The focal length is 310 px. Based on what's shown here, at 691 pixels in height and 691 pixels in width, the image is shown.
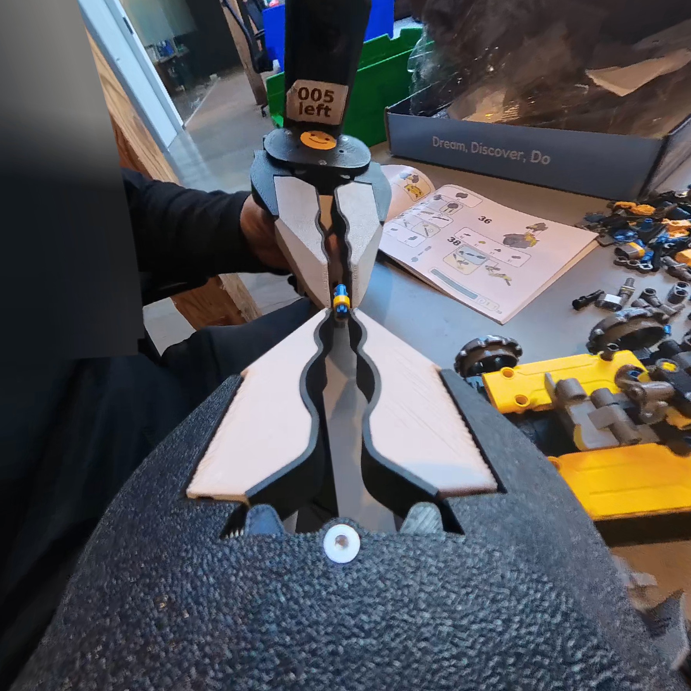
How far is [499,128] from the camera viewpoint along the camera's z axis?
330 mm

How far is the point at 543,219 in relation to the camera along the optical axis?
11.51 inches

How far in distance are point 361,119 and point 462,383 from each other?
532mm

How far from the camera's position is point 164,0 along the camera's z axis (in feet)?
13.809

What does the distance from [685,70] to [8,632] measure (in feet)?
2.034

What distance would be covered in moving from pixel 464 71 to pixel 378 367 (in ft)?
1.467

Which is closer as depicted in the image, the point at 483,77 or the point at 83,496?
the point at 83,496

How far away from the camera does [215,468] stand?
0.068 metres

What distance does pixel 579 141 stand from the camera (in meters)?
0.286

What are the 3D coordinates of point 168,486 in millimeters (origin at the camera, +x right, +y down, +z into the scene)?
(-36, 29, 64)

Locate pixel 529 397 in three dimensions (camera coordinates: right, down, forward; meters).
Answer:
(0.091, 0.026, 0.155)

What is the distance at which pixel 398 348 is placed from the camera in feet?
0.354

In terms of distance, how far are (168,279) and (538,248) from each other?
40.0cm

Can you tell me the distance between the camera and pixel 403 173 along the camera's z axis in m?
0.381

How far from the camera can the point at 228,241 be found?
0.982ft

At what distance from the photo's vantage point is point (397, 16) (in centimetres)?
89.7

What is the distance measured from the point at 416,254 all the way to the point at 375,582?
0.929ft

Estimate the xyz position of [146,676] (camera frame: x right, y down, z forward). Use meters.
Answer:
(-0.025, 0.041, 0.039)

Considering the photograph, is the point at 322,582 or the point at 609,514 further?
the point at 609,514

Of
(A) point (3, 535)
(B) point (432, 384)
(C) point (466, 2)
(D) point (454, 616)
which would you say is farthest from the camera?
(C) point (466, 2)

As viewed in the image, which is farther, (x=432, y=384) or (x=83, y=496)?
(x=83, y=496)

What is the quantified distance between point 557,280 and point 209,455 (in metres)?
0.279

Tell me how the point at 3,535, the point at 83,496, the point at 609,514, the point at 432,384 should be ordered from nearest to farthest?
the point at 432,384, the point at 609,514, the point at 3,535, the point at 83,496
